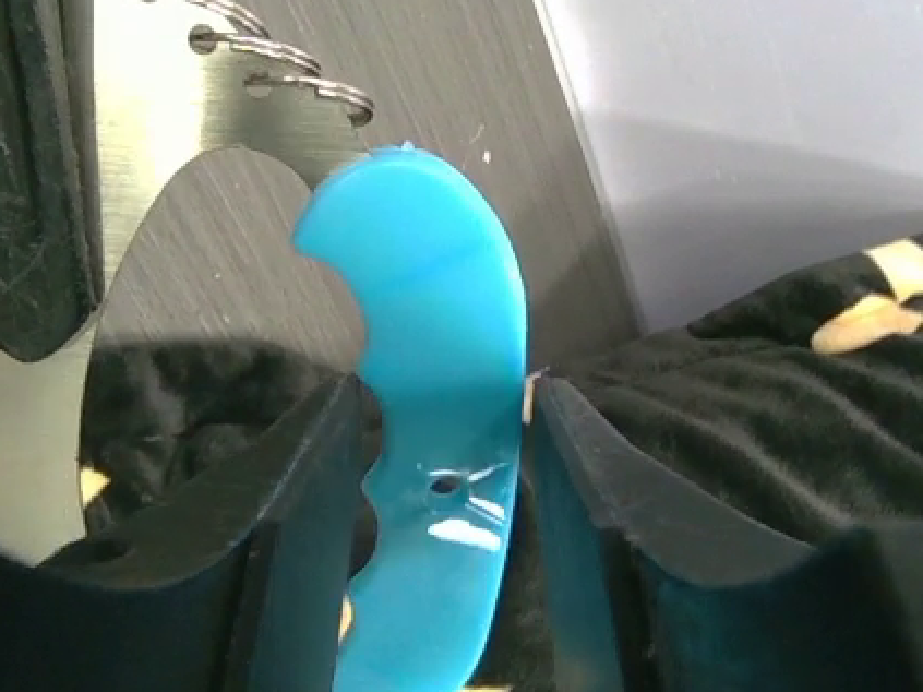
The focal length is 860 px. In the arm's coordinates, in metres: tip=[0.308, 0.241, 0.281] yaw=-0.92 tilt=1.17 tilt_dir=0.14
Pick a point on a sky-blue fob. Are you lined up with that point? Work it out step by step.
Sky-blue fob: pixel (422, 389)
Going straight down, the gripper lands at: (444, 391)
Gap right in the image ≈ -0.009 m
Gap up in the image ≈ 0.001 m
Image right, in the arm's axes = (cos(yaw), sin(yaw)) = (cos(-0.92), sin(-0.92)) = (0.606, -0.796)
Image up, in the arm's axes = (-sin(yaw), cos(yaw)) = (0.796, 0.606)
Move = gap right × image right + gap up × image up = -0.009 × (0.606, -0.796) + 0.001 × (0.796, 0.606) = (-0.005, 0.008) m
New position = tip + move = (0.308, 0.241) + (-0.005, 0.008) = (0.303, 0.249) m
Distance to move = √((-0.005)² + 0.008²) = 0.009 m
Lined up (within 0.02 m)? 0.009 < 0.02, so yes
